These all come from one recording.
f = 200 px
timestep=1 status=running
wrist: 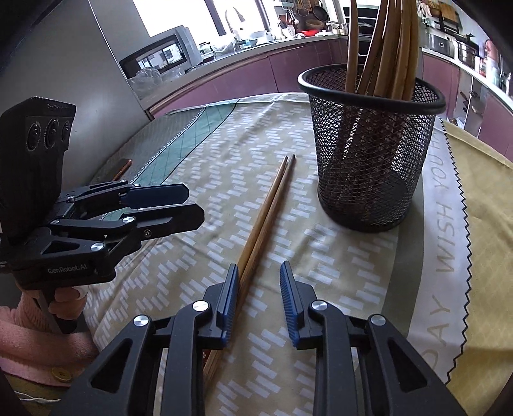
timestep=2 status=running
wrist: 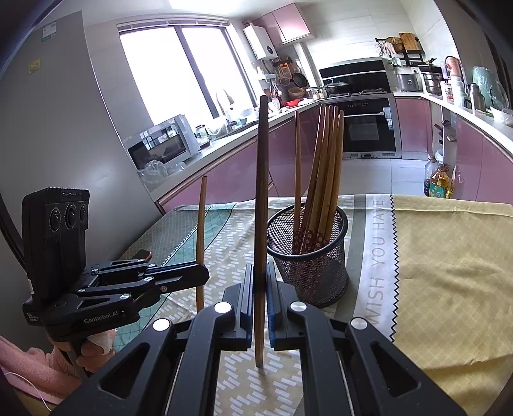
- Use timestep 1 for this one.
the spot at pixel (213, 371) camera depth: 99 mm
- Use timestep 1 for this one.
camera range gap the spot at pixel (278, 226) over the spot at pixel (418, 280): 60 mm
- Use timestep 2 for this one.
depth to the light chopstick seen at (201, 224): 184 mm
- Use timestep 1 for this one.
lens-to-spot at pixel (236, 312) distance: 120 mm
